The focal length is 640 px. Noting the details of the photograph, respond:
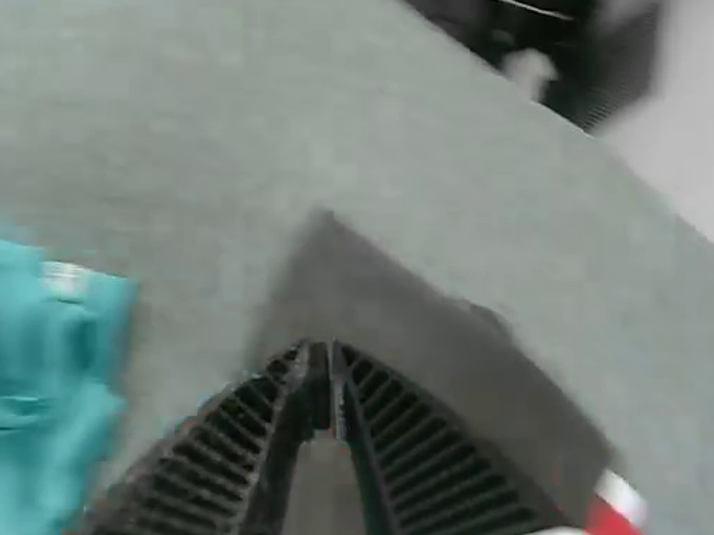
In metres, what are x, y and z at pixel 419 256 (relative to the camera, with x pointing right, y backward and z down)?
(0.035, -0.358, -0.006)

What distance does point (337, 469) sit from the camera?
11.88 inches

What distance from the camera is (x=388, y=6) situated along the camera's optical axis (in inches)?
15.72

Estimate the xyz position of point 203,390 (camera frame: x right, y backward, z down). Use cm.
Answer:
(-6.8, -28.7, 5.5)

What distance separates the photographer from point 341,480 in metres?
0.30

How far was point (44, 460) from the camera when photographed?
0.26m

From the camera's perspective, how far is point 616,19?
1.25 m

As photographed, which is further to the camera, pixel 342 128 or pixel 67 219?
pixel 342 128

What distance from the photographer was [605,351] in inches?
15.55

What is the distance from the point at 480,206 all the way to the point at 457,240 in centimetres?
3.0

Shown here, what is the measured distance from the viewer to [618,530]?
339 millimetres

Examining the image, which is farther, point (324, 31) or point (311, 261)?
point (324, 31)

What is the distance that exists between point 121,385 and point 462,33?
4.217ft

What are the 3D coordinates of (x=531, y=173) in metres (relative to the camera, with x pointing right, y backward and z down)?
(0.112, -0.413, -0.060)

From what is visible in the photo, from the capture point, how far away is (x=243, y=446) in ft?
0.34

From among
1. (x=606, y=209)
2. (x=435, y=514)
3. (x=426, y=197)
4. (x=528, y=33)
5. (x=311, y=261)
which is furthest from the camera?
(x=528, y=33)

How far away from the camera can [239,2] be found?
35.6cm

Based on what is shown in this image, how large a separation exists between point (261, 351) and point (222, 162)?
9.7 cm

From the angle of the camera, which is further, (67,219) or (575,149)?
(575,149)

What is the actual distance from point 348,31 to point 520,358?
0.697ft

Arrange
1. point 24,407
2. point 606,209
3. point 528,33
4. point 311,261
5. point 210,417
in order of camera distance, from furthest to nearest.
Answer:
point 528,33
point 606,209
point 311,261
point 24,407
point 210,417

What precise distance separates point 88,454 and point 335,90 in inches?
8.88

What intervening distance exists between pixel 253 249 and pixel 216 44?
4.45 inches
